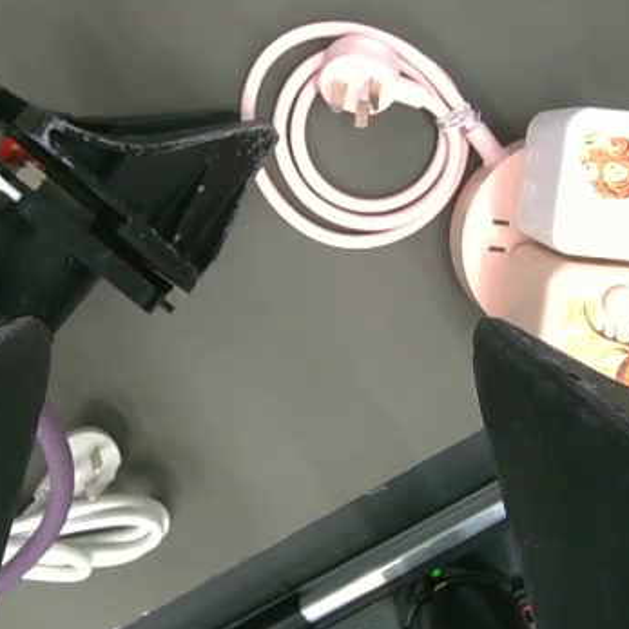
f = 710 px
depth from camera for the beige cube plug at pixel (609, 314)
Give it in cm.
about 27.3 centimetres
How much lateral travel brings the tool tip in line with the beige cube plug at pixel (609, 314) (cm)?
right by 13.2 centimetres
